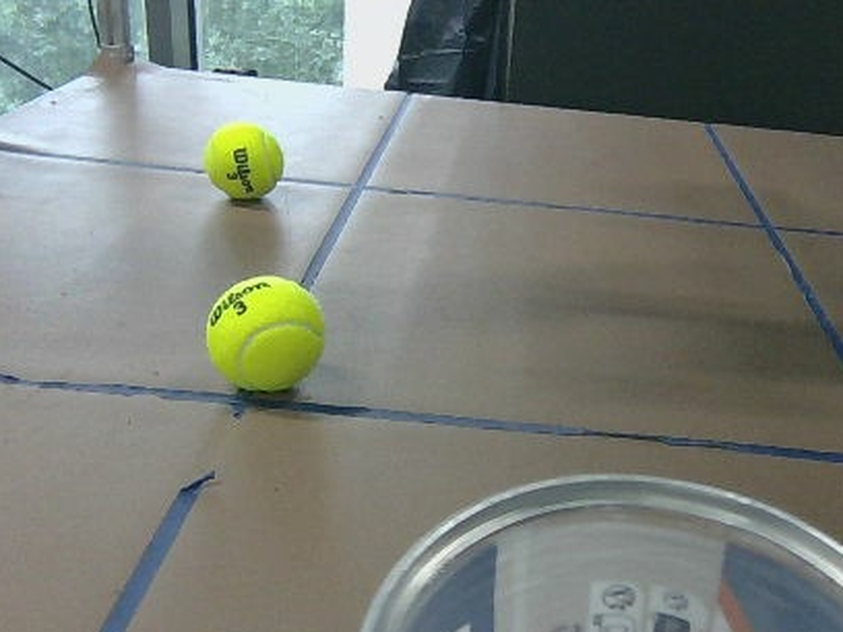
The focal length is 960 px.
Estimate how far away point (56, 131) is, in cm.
99.5
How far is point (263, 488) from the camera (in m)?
0.49
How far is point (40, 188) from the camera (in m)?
0.85
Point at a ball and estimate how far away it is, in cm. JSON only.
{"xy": [263, 325], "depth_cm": 54.5}
